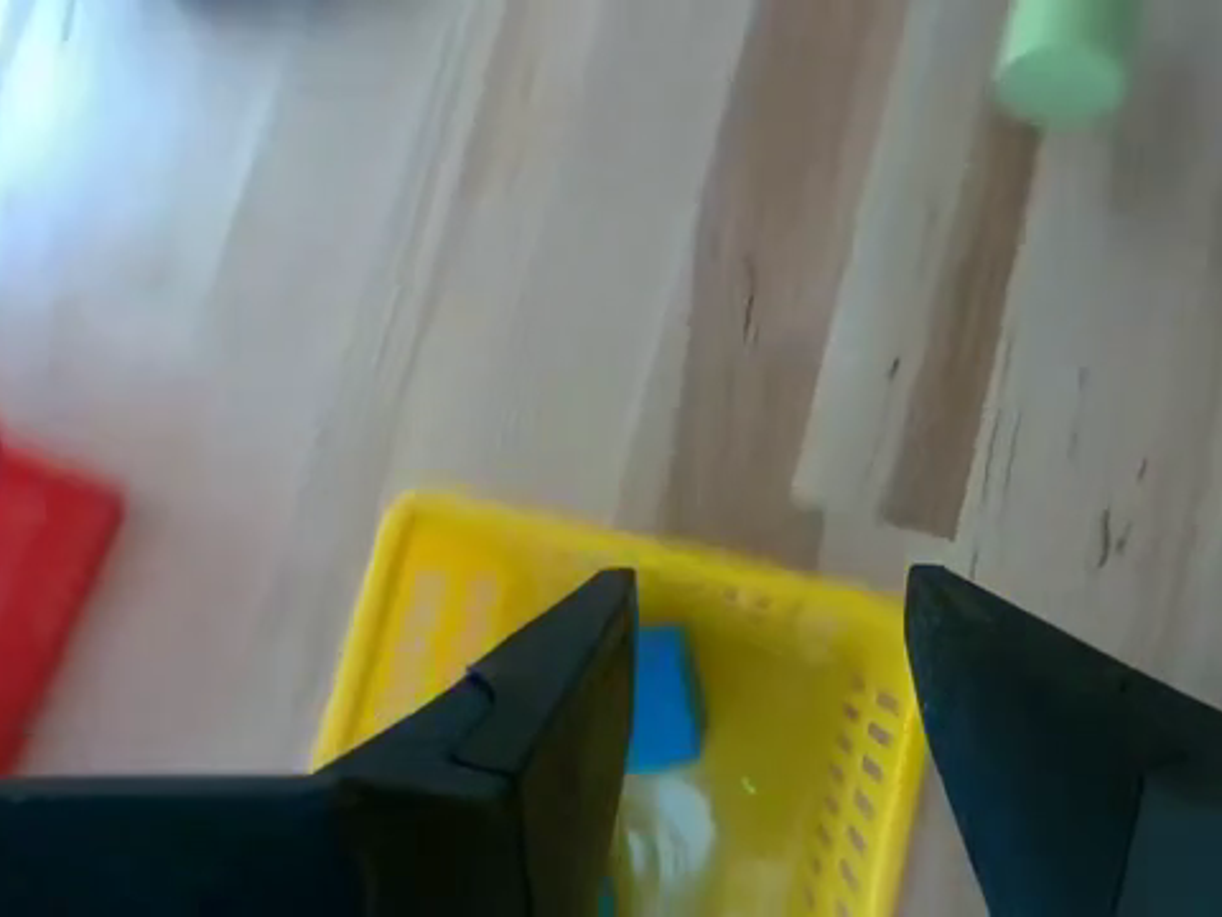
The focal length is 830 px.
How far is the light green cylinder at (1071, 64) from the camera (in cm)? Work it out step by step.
Physical span: about 3.0 cm
Edges: (996, 64), (1129, 64)
Span in pixels = 1129 - 996 = 133 px
Distance from the camera = focal length * physical span / span in pixels = 830 * 3.0 / 133 = 18.7 cm
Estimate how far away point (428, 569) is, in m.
0.179
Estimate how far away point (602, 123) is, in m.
0.239
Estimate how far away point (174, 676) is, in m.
0.225
